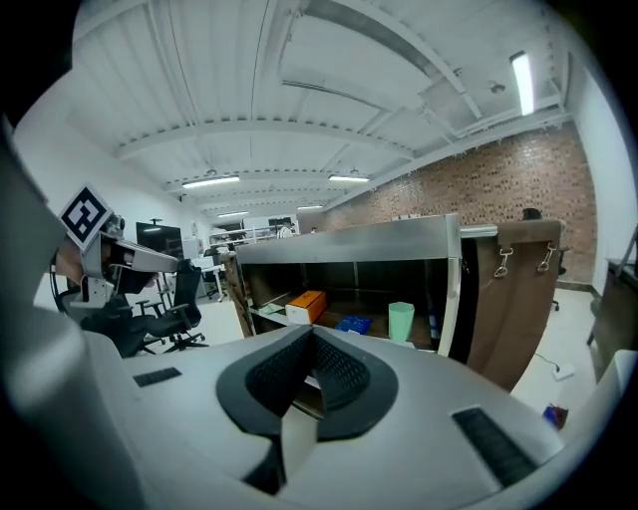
lens-to-pixel (220, 200) distance ... 4.28 m
camera depth of pixel (429, 329) ... 0.35 m
distance between pixel (197, 335) and pixel (429, 329) ... 2.36 m
viewer distance to pixel (184, 266) ... 1.45 m
pixel (190, 288)–pixel (416, 180) distance ... 4.74 m
closer to viewer pixel (197, 335) vs pixel (416, 180) ... Pixel (197, 335)
